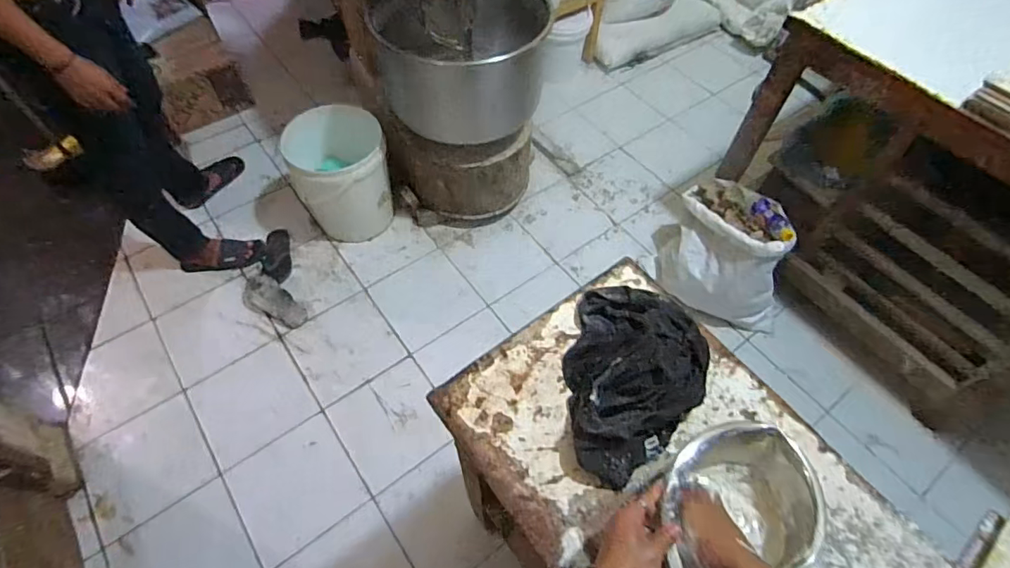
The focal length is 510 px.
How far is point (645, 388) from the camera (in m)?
0.644
